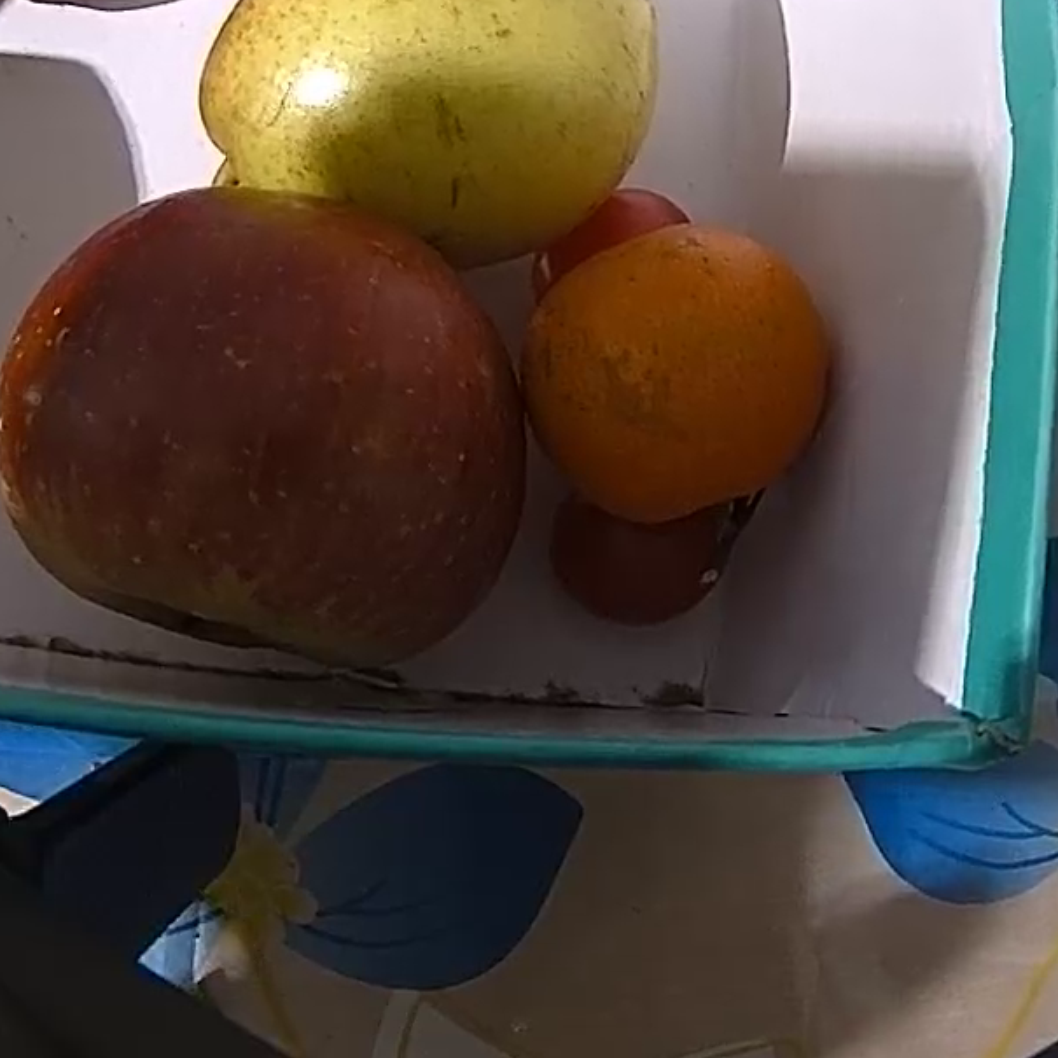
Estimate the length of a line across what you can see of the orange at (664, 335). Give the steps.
Physical size ≈ 3.6 cm
Endpoints: (632, 238), (721, 503)
Apparent size = √((721 - 632)² + (503 - 238)²) = 280 px
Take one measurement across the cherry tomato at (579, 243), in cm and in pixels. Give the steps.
Physical size ≈ 2.3 cm
Endpoints: (532, 268), (667, 198)
Apparent size = √((667 - 532)² + (268 - 198)²) = 152 px
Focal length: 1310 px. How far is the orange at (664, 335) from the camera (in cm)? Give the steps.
Distance = focal length × physical size / apparent size = 1310 × 3.6 / 280 = 16.8 cm
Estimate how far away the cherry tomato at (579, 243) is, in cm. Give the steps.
Distance = focal length × physical size / apparent size = 1310 × 2.3 / 152 = 19.8 cm
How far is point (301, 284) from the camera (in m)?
0.145
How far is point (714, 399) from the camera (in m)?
0.164
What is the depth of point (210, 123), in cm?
17.7
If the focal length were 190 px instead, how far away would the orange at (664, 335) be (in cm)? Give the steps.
Distance = focal length × physical size / apparent size = 190 × 3.6 / 280 = 2.4 cm
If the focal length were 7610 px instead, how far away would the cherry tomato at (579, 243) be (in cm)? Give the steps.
Distance = focal length × physical size / apparent size = 7610 × 2.3 / 152 = 115.2 cm
